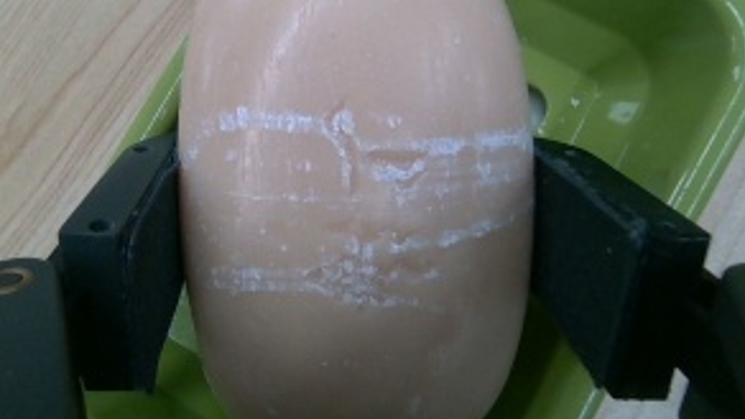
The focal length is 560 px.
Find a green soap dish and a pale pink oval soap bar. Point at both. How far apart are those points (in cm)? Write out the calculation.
Green soap dish: pixel (639, 19), depth ≈ 10.7 cm
Pale pink oval soap bar: pixel (358, 141), depth ≈ 7.2 cm
Gap across the image ≈ 6.4 cm
Depth gap = 10.7 − 7.2 = 3.5 cm
Distance = √(gap across the image² + depth gap²) = √(6.4² + 3.5²) = 7.3 cm
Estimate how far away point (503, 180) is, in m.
0.078
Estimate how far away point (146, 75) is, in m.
0.142
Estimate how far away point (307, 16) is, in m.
0.076
